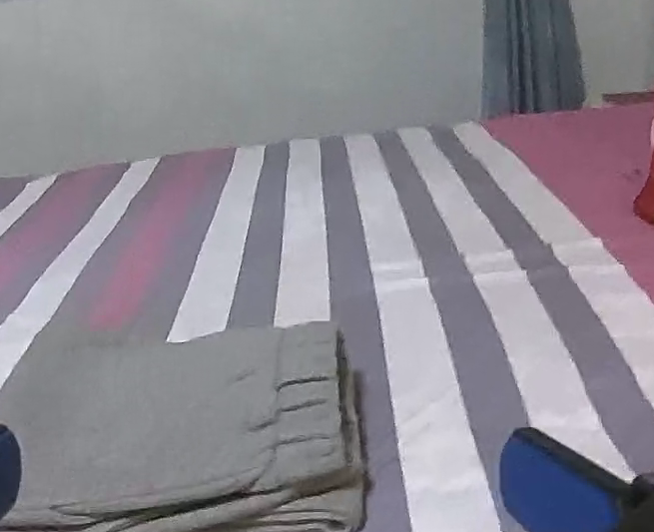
- How far away does the point at [376, 418] sit from the point where this was shot?
- 57.4 centimeters
- Report the point-to-point distance between the point at [376, 418] and the point at [154, 486].
- 18.9 centimeters
- Say which is nearer to the lens: the point at [171, 297] or the point at [123, 521].
- the point at [123, 521]
- Tell me the distance between the camera and the point at [55, 486].
- 48.4 centimeters
- Let me know whether the point at [154, 486] is farther from the camera than 100 centimeters.
- no
- What is the distance between the camera and the point at [240, 77]?
- 204.1 centimeters
